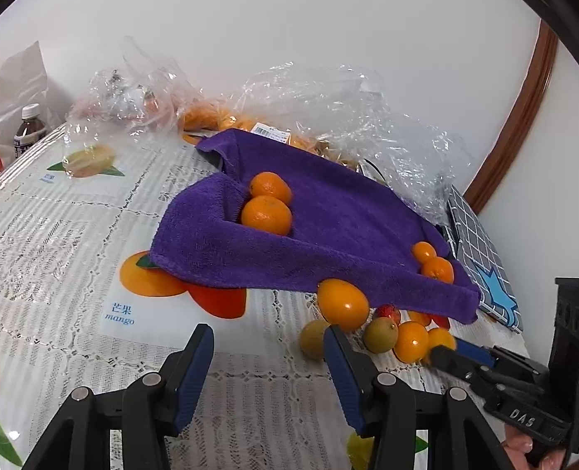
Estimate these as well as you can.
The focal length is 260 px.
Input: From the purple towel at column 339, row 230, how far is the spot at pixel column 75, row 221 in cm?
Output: 25.2 centimetres.
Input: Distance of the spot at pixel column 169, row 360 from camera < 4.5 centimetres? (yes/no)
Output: No.
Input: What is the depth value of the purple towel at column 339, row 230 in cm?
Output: 27.7 centimetres.
